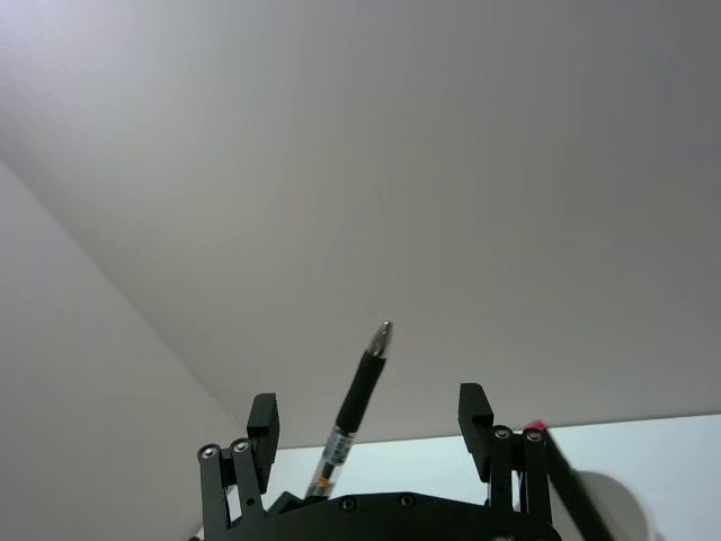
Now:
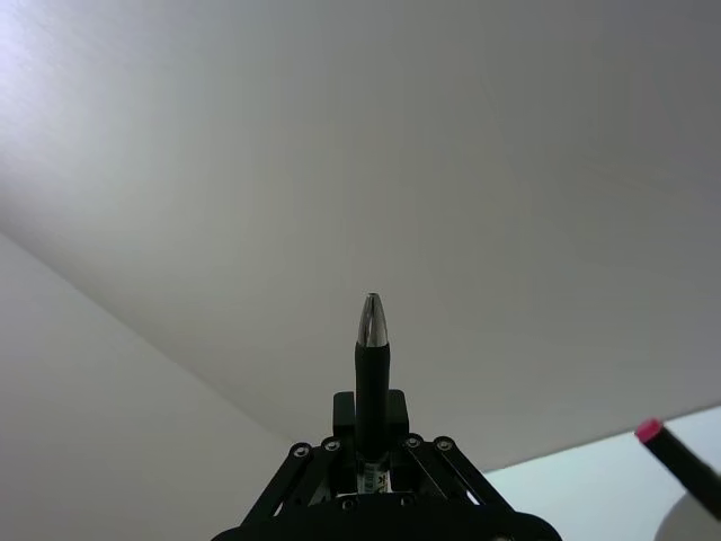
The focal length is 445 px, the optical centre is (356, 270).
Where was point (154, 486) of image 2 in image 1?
[61, 386]
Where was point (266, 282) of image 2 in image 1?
[234, 222]
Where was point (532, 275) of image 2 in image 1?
[478, 286]
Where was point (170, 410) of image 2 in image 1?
[94, 317]
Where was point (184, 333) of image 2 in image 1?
[129, 245]
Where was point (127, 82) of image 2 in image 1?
out of view
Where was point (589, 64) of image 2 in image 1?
[582, 133]
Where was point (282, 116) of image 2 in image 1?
[306, 79]
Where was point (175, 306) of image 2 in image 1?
[129, 217]
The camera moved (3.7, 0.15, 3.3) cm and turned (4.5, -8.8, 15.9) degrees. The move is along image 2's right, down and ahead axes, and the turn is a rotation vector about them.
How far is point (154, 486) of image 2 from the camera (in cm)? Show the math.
In image 1: (61, 386)
Lens distortion: small
Corrected for the turn = (61, 386) rotated by (-4.5, 8.8, -15.9) degrees = (187, 477)
Parallax in x = 187 - 154 = 33 px
Pixels from centre = 187 - 356 = -169 px
Depth = (focal length * move right - pixels from centre * move ahead) / parallax = (445 * 3.7 - (-169) * 3.3) / 33 = (1646.5 - (-557.7)) / 33 = 2204.2 / 33 = 66.8 cm
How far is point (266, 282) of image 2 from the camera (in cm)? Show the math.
In image 1: (234, 222)
Lens distortion: small
Corrected for the turn = (234, 222) rotated by (-4.5, 8.8, -15.9) degrees = (301, 282)
Parallax in x = 301 - 266 = 35 px
Pixels from centre = 301 - 356 = -55 px
Depth = (focal length * move right - pixels from centre * move ahead) / parallax = (445 * 3.7 - (-55) * 3.3) / 35 = (1646.5 - (-181.5)) / 35 = 1828 / 35 = 52.2 cm
